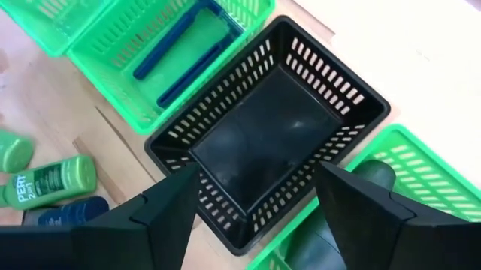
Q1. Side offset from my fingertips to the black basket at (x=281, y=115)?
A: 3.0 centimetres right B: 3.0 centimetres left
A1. A

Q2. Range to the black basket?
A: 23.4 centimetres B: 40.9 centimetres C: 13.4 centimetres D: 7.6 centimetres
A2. A

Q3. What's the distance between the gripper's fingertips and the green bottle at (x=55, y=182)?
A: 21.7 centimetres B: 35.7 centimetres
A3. A

